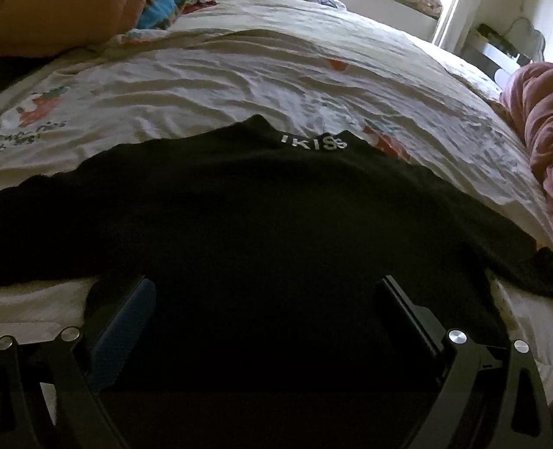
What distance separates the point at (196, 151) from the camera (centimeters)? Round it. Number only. 28
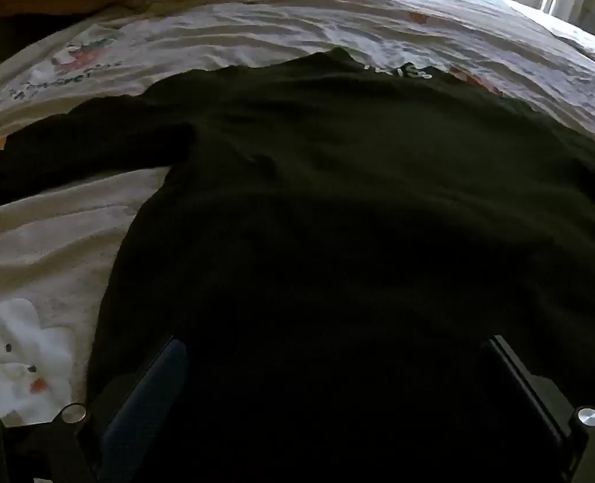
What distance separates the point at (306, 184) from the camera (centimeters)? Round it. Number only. 23
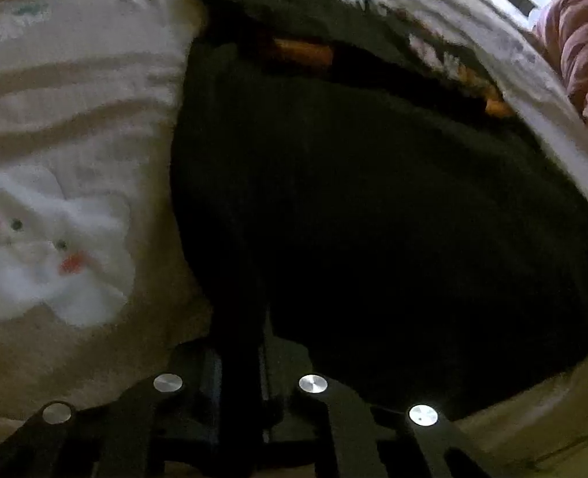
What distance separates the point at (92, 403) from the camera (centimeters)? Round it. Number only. 10
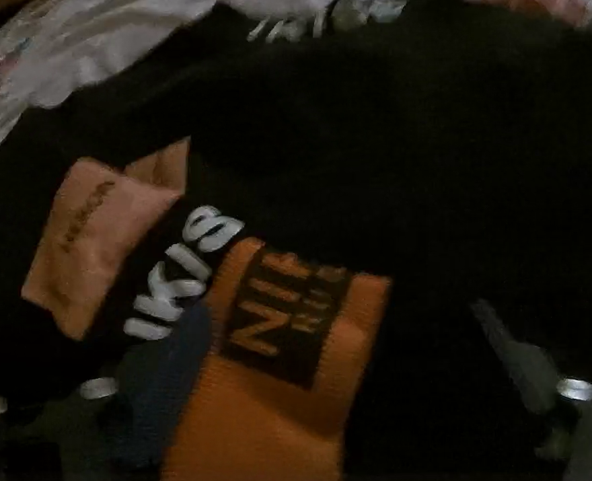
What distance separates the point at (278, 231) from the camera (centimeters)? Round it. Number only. 15
